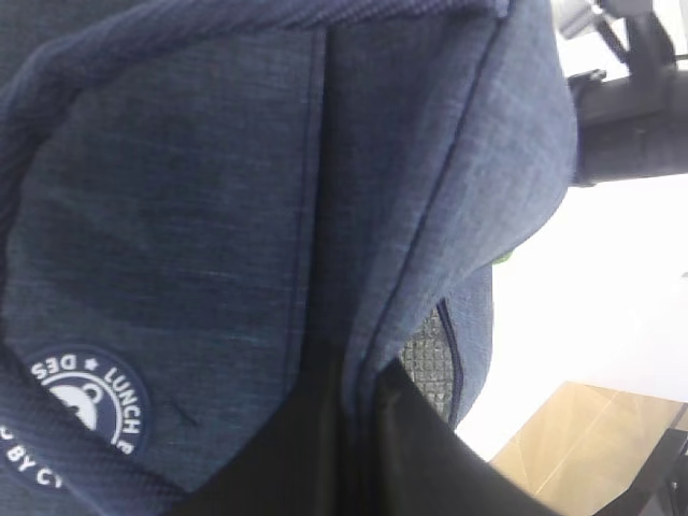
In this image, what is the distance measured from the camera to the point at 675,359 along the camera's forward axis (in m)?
0.825

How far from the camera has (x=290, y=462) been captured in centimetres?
7.3

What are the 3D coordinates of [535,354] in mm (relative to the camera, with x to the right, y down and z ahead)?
(199, 118, 552)

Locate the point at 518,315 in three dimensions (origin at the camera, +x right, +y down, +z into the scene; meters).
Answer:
(0.176, 0.076, 0.534)

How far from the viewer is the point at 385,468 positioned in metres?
0.073

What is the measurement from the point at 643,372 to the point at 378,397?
42.24 inches

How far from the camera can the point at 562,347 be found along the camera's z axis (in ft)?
1.913

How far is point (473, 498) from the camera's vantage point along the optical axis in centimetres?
6.4

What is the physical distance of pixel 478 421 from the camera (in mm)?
504

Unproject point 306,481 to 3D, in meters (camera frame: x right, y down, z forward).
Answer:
(-0.005, 0.031, 0.068)

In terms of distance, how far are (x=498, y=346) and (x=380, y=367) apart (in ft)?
1.466

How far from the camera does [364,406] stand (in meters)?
0.093

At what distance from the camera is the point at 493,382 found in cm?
51.4

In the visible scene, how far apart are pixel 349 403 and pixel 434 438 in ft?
0.061

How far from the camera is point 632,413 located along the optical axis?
1585 mm
